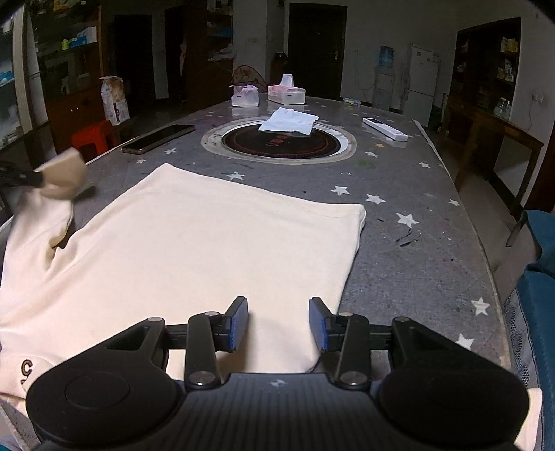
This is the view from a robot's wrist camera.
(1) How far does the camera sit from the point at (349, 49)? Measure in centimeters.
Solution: ~355.2 centimeters
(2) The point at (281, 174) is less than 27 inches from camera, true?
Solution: yes
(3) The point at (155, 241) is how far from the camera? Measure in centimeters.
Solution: ~23.1 centimeters
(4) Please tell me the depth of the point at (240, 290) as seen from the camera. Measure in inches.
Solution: ~7.5 inches
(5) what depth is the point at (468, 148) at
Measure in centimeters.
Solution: ~154.6 centimeters
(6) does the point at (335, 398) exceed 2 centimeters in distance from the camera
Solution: yes
